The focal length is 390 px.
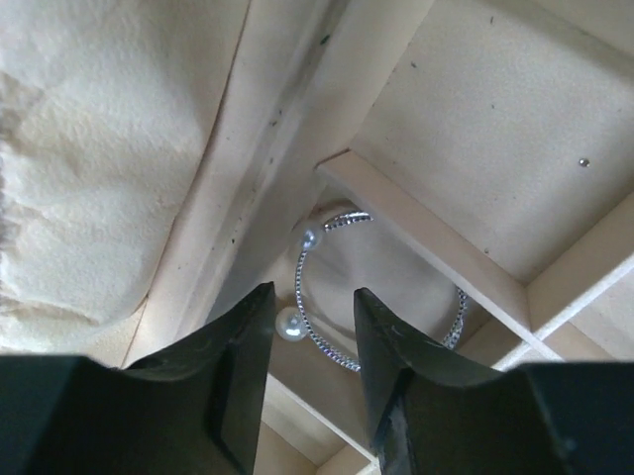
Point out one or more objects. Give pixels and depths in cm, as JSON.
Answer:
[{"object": "tan divider wall", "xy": [427, 233], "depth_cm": 12.3}]

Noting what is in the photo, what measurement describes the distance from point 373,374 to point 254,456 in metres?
0.045

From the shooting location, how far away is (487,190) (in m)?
0.127

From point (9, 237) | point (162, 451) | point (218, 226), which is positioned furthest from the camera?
point (218, 226)

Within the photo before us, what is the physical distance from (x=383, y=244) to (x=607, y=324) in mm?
78

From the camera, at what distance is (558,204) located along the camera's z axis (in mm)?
120

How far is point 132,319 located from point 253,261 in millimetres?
45

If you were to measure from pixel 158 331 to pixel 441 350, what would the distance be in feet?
0.321

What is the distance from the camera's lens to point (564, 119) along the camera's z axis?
111 millimetres

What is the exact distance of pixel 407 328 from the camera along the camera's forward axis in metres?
0.099

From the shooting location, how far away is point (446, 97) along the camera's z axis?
0.122 metres

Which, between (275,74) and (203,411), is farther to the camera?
(275,74)

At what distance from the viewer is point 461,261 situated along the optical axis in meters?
0.119

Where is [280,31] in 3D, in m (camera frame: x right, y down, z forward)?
(-0.008, -0.044, 0.081)

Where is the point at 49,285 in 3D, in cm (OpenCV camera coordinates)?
(-6.5, 1.1, 9.2)

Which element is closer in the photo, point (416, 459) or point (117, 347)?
point (416, 459)

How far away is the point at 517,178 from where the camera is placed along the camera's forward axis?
0.122 meters

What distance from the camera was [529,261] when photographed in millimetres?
129
